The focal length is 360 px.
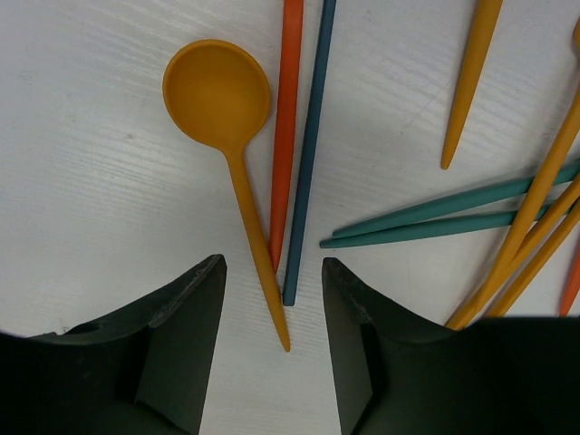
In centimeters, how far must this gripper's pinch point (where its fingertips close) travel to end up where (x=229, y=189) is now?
4.3

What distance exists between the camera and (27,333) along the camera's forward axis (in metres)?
0.200

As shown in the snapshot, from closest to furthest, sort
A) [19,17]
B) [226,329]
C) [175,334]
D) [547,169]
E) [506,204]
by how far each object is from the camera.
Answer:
[175,334] < [19,17] < [547,169] < [506,204] < [226,329]

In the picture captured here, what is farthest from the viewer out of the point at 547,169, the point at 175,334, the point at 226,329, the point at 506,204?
the point at 226,329

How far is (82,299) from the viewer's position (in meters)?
0.192

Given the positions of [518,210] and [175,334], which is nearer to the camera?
[175,334]

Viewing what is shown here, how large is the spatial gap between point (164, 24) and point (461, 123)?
0.429ft

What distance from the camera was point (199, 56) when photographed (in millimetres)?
127

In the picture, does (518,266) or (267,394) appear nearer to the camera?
(518,266)

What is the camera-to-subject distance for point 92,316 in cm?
19.7

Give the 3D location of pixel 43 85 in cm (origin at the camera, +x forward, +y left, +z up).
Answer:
(14.0, 9.8, 5.5)

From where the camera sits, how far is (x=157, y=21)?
5.23 inches

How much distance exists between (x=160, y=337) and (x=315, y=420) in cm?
22.2

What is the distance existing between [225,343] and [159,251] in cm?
7.4

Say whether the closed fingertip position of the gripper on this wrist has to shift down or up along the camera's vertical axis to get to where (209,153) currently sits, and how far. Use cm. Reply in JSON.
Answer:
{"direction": "up", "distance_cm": 4.8}

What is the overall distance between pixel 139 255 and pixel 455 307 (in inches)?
7.27

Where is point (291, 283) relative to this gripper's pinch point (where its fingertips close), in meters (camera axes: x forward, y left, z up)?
(0.043, -0.008, -0.016)

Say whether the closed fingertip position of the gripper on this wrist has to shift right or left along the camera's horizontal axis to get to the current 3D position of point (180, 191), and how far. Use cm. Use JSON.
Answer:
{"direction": "left", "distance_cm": 4.4}

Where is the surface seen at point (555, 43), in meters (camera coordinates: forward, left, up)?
(0.147, -0.113, 0.075)

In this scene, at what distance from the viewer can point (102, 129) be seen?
0.150m

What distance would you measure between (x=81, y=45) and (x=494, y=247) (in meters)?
0.219

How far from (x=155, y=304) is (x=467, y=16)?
156 millimetres

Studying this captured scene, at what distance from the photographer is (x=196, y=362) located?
0.344ft

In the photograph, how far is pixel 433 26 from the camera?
0.460ft

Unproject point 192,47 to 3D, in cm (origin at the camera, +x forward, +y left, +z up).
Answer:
(12.4, 3.3, 6.2)

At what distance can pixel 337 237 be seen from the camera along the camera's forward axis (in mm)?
183

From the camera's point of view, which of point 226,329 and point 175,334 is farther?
point 226,329
